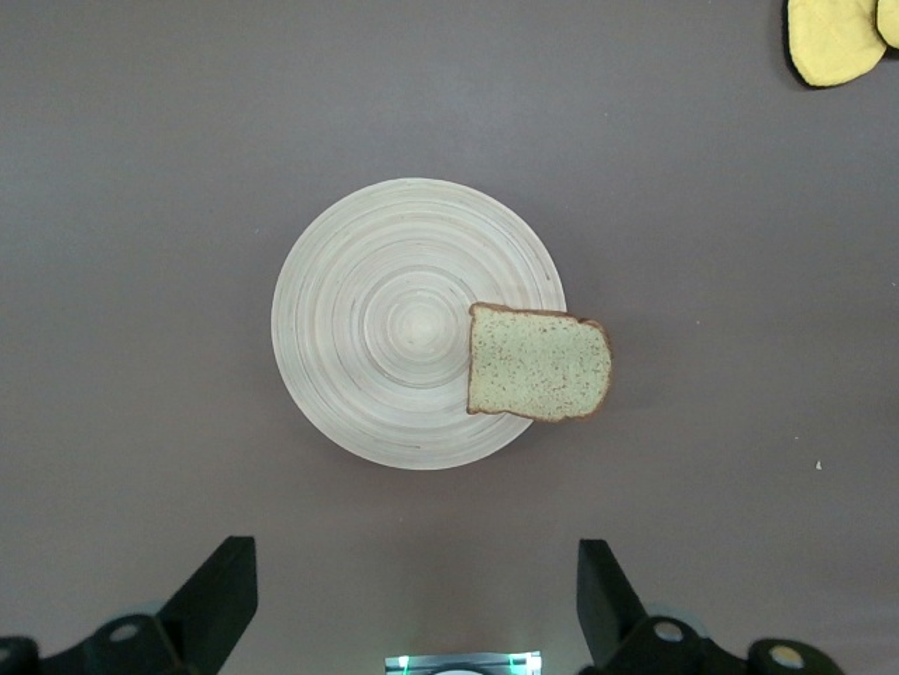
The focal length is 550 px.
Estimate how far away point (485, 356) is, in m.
0.55
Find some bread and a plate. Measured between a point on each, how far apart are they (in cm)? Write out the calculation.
Bread: at (541, 364), depth ≈ 53.3 cm
Plate: at (382, 280), depth ≈ 56.0 cm
Gap across the image ≈ 18.0 cm
Depth gap = 56.0 − 53.3 = 2.7 cm
Total distance = √(gap across the image² + depth gap²) = √(18.0² + 2.7²) = 18.2 cm
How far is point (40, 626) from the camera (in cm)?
66.5
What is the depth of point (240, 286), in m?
0.58
